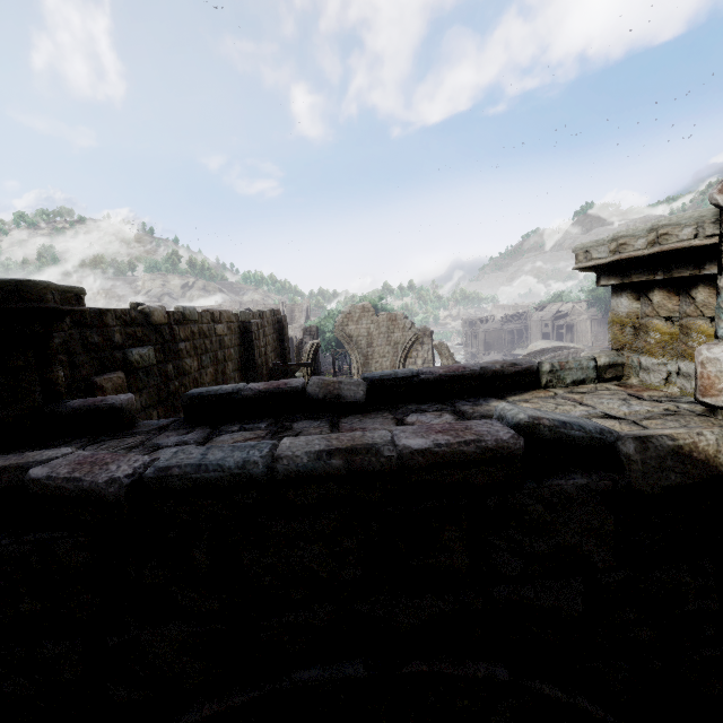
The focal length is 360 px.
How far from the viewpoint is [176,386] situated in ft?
27.7

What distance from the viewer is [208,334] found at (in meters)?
10.3

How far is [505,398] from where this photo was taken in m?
3.24

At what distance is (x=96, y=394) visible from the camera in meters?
5.92

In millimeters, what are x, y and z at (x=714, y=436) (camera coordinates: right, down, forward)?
(1663, 354, 1703)

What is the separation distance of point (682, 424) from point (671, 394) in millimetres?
807

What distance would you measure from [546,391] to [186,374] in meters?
8.24

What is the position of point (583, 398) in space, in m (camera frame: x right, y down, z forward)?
(1.86, 0.31, 3.04)

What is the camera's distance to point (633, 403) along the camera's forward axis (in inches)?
109

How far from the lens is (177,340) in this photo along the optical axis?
340 inches

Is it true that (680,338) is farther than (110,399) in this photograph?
No

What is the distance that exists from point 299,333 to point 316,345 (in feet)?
141

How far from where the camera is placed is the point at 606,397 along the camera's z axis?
301 cm

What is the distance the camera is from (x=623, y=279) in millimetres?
3281

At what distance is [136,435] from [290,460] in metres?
2.18

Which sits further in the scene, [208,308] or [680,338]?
[208,308]

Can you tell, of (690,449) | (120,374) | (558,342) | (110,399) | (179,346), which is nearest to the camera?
(690,449)

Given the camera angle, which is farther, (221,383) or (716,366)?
(221,383)

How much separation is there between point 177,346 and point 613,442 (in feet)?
29.2

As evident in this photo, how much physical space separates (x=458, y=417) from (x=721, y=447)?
1.45 m

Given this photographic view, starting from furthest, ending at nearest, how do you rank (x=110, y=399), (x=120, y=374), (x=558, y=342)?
(x=558, y=342) > (x=120, y=374) > (x=110, y=399)

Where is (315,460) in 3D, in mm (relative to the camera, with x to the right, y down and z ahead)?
(-200, 433, 1584)

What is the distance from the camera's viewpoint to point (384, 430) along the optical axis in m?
1.84
